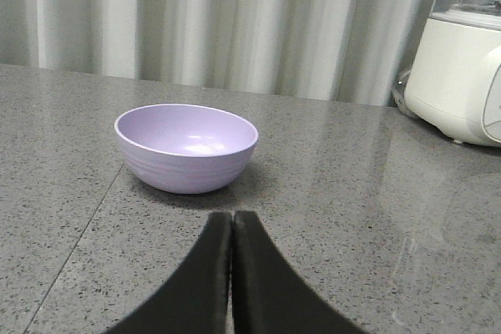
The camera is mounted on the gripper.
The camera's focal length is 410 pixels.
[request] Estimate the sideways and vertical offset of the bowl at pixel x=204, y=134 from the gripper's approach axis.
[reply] left by 29 mm; down by 86 mm
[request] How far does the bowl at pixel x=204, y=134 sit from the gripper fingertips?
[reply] 334 mm
